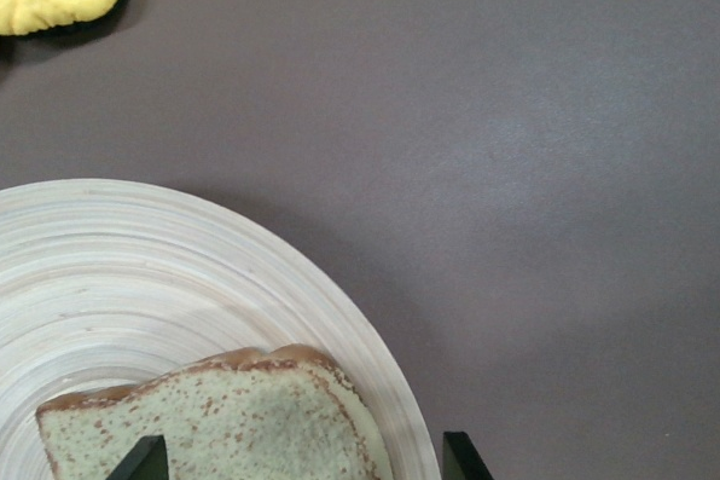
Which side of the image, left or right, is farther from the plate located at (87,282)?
Right
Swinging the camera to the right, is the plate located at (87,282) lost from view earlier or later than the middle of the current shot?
Earlier
